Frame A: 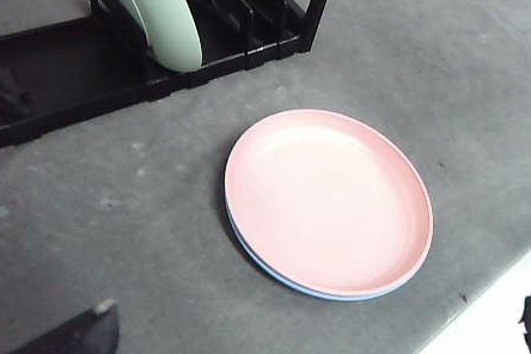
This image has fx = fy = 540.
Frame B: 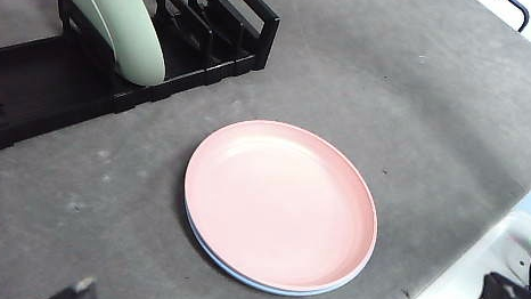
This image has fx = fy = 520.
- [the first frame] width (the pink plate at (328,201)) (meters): 0.201
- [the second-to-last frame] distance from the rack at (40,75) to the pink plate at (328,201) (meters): 0.298
